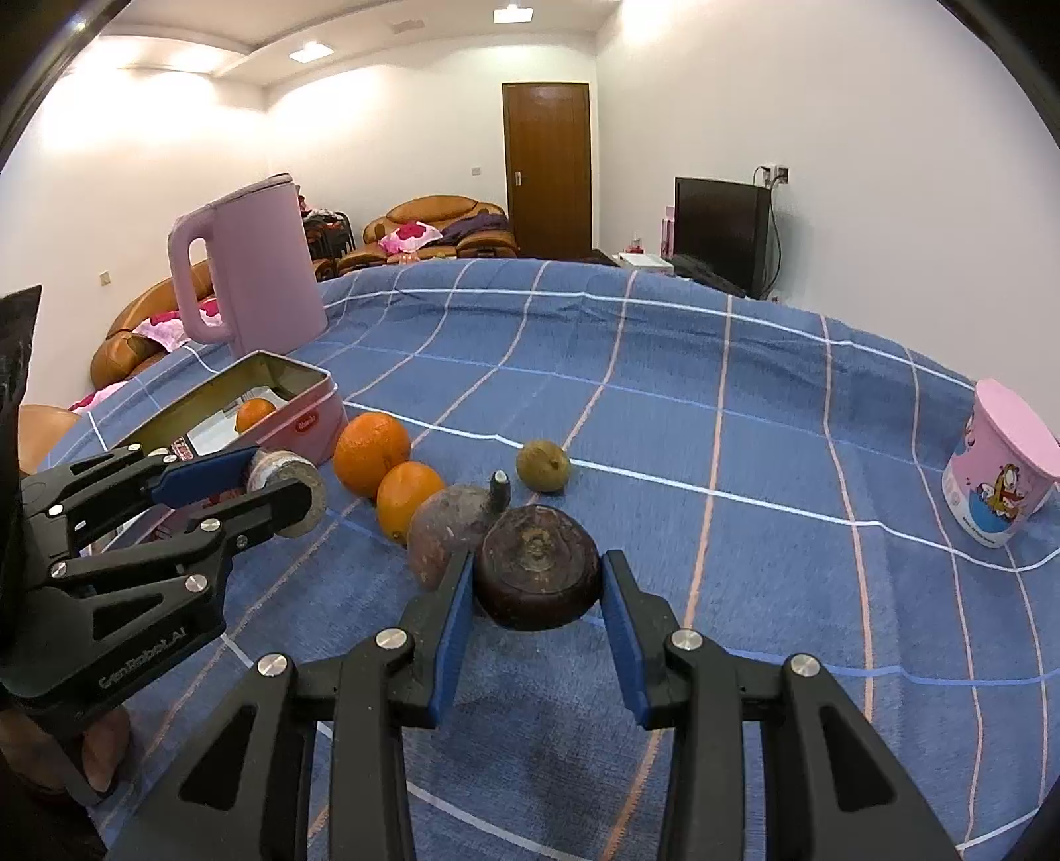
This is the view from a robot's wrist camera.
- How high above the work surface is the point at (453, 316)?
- 0.7in
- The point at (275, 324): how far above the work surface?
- 1.4in
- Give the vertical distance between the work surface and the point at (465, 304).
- 1.1in
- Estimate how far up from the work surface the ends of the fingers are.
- 1.5in
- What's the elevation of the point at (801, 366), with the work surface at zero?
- 1.1in
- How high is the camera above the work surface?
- 5.8in
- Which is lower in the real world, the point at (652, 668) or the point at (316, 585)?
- the point at (316, 585)
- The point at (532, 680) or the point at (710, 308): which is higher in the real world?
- the point at (710, 308)
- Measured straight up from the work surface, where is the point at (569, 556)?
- 2.2in
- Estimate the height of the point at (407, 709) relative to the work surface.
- 3.0in
